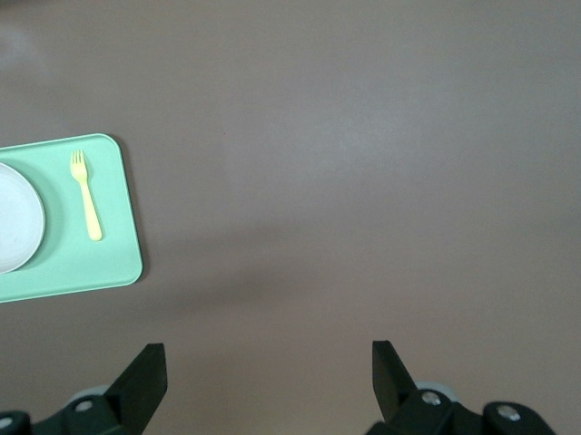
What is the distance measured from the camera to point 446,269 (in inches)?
24.23

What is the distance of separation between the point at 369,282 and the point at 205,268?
0.951 feet

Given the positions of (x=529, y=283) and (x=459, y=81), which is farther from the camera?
(x=529, y=283)

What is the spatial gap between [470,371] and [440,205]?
31.3cm

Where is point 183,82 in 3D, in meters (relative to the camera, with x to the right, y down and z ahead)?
(-0.182, -0.228, 0.584)

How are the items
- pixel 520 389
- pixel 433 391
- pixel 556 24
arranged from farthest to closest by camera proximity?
pixel 520 389, pixel 556 24, pixel 433 391

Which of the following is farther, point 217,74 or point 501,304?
point 501,304

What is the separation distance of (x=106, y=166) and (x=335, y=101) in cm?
40.5

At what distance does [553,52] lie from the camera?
0.568m

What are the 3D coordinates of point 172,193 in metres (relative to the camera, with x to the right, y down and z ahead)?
(-0.207, -0.044, 0.607)

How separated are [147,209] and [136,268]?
0.352ft

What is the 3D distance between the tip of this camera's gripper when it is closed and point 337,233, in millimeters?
457

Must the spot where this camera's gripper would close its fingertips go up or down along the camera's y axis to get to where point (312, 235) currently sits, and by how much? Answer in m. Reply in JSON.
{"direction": "up", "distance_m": 0.032}

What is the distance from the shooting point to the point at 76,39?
1.895 feet

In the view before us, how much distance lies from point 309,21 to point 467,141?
0.331 m

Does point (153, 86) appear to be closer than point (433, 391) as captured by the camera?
No

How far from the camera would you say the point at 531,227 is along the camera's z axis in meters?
0.604

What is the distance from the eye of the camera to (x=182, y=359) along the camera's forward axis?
644mm

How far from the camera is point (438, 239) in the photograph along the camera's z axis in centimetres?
60.9

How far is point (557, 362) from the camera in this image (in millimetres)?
633

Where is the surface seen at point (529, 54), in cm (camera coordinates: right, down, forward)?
(38.8, -26.9, 56.9)

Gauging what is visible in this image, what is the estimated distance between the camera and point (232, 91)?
58.4cm

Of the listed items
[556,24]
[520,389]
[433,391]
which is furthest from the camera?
[520,389]

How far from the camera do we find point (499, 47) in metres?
0.569

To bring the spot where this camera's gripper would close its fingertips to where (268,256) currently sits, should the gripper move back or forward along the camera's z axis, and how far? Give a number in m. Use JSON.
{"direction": "forward", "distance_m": 0.454}

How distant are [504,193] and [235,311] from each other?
51.1cm

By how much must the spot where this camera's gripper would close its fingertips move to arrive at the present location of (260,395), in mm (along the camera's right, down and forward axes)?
(-48, 270, 486)
